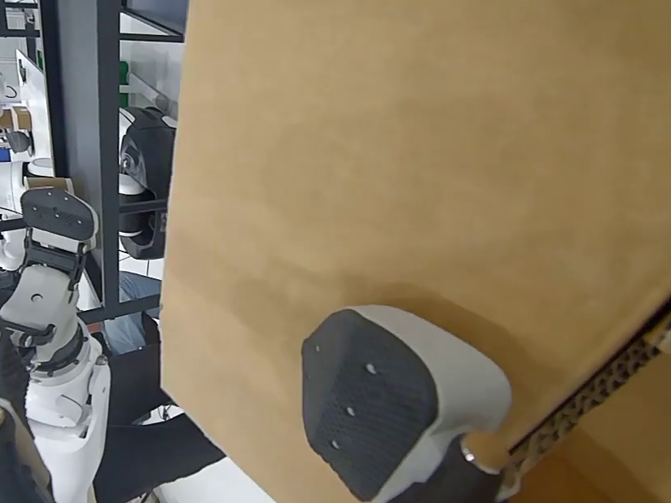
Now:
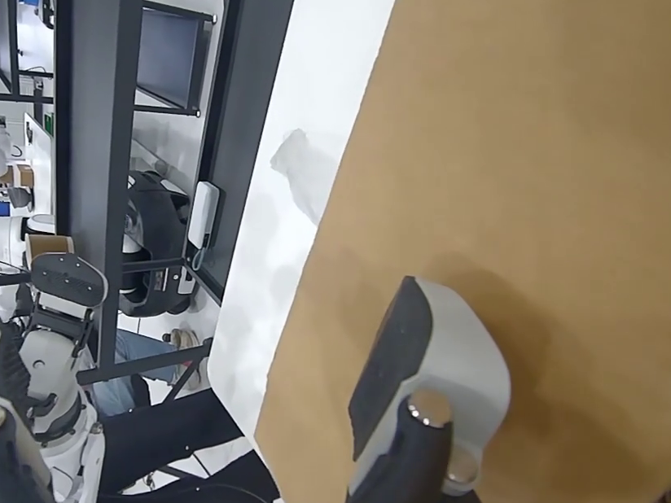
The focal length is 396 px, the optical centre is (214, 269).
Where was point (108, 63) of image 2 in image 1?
out of view
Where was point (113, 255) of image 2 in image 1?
[110, 195]
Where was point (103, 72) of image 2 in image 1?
[87, 5]
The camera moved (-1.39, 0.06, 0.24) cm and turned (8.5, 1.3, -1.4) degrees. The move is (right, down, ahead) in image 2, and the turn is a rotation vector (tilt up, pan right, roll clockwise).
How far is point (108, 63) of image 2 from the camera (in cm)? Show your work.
In image 1: out of view, so can't triangulate
Depth ≈ 46.3 cm
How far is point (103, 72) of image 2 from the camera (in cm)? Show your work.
In image 1: (87, 5)
Lens distortion: too large to triangulate
Depth ≈ 48.6 cm
